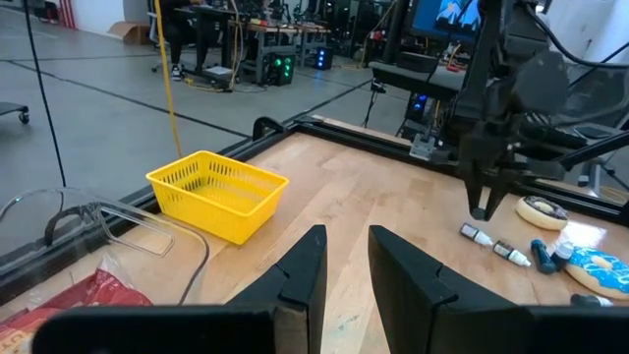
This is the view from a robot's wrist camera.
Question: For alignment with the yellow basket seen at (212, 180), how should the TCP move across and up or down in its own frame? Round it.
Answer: 17 cm left / 11 cm down

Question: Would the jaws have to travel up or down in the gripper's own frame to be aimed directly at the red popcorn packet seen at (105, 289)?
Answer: down

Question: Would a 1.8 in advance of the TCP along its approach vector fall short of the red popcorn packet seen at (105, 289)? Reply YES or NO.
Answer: YES

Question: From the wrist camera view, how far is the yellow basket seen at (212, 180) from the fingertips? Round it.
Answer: 42 cm

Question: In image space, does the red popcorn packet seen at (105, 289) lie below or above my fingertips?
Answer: below

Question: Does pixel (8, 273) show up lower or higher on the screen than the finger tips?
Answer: lower

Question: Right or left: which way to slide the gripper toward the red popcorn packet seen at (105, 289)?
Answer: left

